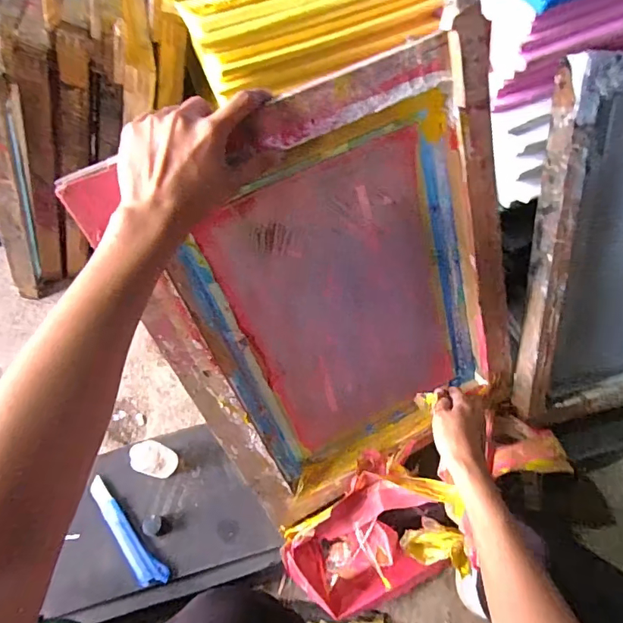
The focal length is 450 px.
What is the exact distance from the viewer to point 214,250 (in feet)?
1.35

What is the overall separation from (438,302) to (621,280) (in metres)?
0.29

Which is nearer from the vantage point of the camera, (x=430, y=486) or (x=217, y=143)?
(x=217, y=143)

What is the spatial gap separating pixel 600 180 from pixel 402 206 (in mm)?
283

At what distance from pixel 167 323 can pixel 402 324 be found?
0.28 m

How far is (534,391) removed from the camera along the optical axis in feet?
1.94

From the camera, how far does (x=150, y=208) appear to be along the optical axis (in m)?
0.31

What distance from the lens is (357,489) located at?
0.57 meters

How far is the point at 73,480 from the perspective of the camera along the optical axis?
239 mm

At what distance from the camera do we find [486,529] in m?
0.38

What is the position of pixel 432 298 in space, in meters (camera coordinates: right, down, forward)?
(0.147, -0.015, 0.541)

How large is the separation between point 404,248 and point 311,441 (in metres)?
0.26

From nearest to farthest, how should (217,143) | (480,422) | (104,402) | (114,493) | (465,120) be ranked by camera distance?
(104,402) < (217,143) < (465,120) < (480,422) < (114,493)

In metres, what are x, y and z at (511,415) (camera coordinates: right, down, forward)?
(0.274, 0.142, 0.611)

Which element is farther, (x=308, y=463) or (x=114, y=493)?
(x=114, y=493)

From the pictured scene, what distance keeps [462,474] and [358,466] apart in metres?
0.18

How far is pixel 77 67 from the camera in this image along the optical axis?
0.62 meters

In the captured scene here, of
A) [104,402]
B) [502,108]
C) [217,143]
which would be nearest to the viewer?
[104,402]

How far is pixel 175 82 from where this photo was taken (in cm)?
71.1

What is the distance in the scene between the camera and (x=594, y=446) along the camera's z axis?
2.149 ft

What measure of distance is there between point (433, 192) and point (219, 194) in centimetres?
24.1

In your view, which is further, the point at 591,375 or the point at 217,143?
the point at 591,375

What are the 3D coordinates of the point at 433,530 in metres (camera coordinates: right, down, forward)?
(0.140, 0.252, 0.518)
